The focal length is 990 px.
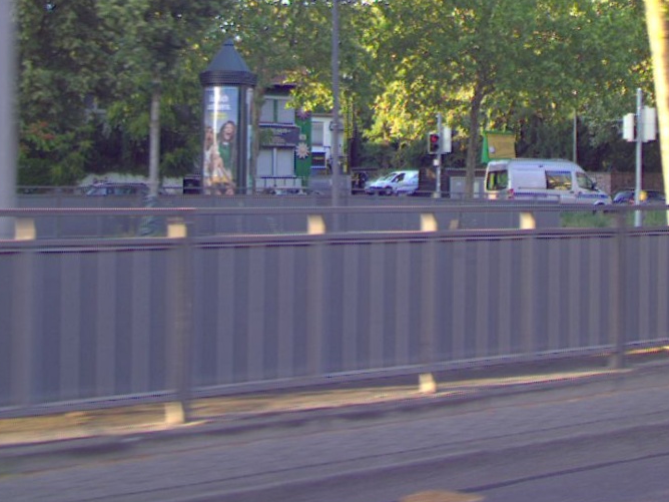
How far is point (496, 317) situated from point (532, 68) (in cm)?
3028

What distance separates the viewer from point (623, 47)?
36.8 meters

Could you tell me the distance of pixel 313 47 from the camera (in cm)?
3623

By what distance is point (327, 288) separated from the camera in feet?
16.6

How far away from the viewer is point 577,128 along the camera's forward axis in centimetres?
6250

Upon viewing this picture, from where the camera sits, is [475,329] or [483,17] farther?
[483,17]

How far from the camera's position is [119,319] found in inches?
180

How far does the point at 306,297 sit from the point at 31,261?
1392 mm

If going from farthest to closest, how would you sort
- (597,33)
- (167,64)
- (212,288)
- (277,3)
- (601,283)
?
1. (597,33)
2. (277,3)
3. (167,64)
4. (601,283)
5. (212,288)

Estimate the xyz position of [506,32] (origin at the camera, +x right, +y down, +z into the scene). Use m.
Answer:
(6.12, -7.45, 34.61)

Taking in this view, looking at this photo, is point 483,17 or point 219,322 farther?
point 483,17

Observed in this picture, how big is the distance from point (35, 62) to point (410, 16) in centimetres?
2141

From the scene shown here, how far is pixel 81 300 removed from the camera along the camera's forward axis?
174 inches

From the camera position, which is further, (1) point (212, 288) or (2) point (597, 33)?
(2) point (597, 33)

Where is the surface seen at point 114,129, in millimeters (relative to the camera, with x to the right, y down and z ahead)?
(-10573, -5615, 47054)

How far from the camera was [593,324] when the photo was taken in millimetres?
6121

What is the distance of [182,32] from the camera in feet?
54.7

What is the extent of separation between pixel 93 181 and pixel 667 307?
12.5 metres

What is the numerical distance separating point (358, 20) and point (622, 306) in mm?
30379

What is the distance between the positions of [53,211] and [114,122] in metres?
44.2

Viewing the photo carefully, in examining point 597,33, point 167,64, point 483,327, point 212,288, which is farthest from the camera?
point 597,33

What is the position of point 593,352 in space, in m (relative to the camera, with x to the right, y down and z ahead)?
(1.63, 0.61, 6.31)

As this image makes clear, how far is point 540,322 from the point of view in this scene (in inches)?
231
